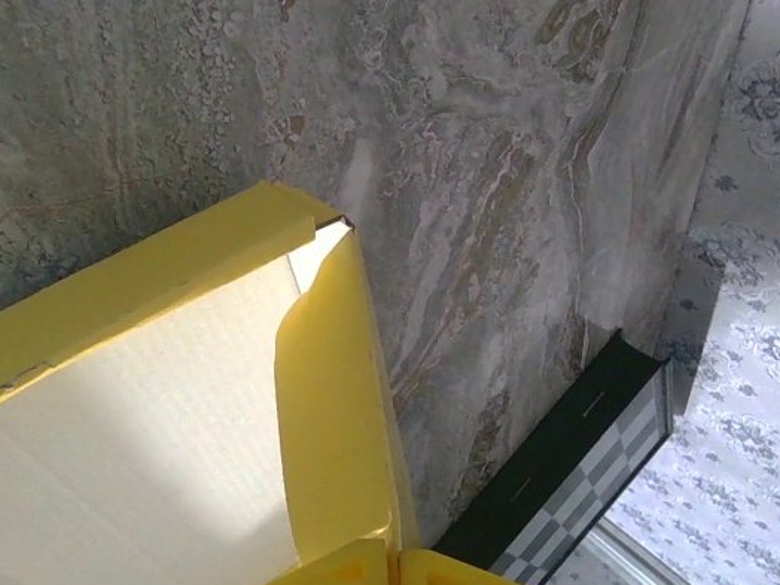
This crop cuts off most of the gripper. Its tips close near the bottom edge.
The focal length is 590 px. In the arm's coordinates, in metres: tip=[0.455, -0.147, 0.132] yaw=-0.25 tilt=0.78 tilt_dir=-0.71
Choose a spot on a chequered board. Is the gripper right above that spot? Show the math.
Chequered board: at (606, 469)
Where the gripper would land: (107, 270)
Gap right in the picture ≈ 0.282 m
Gap up in the picture ≈ -0.301 m
Picture right, in the arm's axes = (cos(yaw), sin(yaw)) = (cos(-0.25), sin(-0.25)) = (0.969, -0.247)
Picture up, in the arm's axes = (-sin(yaw), cos(yaw)) = (0.247, 0.969)
Move = gap right × picture right + gap up × picture up = 0.282 × (0.969, -0.247) + (-0.301) × (0.247, 0.969) = (0.199, -0.361) m
Goal = tip + move = (0.455, -0.147) + (0.199, -0.361) = (0.654, -0.508) m
Length of the move = √(0.199² + (-0.361)²) = 0.412 m
Lined up (within 0.02 m)? 0.412 ≥ 0.02, so no
